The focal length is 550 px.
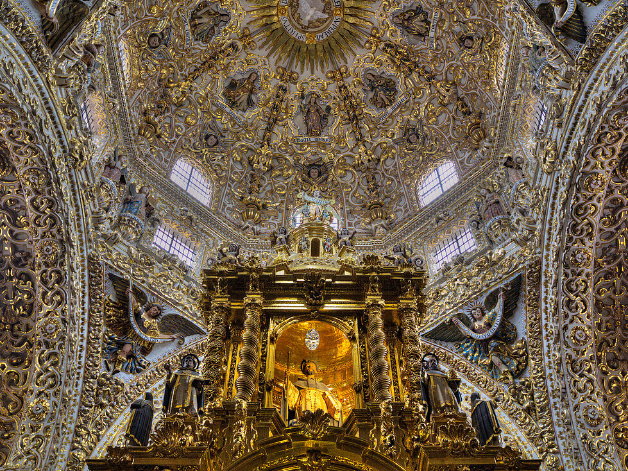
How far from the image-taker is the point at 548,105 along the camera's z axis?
51.2 ft

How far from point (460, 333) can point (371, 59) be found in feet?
44.9

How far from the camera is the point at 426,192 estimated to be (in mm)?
23029

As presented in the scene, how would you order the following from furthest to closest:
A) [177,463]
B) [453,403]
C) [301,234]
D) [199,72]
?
[199,72], [301,234], [453,403], [177,463]

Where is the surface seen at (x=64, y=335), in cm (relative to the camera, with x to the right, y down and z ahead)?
(-650, 260, 1440)

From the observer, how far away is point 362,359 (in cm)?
1172

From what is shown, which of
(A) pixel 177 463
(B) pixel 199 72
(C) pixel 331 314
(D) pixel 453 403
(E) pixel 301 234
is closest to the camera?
(A) pixel 177 463

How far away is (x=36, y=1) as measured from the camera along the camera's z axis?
534 inches

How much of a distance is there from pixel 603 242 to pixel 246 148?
601 inches

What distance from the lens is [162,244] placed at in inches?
766

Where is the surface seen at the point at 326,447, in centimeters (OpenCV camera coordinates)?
(21, 349, 910)

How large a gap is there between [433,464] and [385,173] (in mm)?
17160

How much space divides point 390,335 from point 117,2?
13.2 metres

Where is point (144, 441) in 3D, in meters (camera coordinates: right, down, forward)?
(-3.20, 3.90, 10.45)

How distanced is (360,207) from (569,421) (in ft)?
43.1

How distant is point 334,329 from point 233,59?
621 inches

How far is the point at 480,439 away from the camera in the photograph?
10.6 m

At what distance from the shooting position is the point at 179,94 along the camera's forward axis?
22.9 metres

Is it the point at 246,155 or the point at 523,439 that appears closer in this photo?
the point at 523,439

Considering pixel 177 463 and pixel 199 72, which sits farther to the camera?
pixel 199 72

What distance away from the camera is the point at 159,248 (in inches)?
749

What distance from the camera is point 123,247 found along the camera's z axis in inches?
667
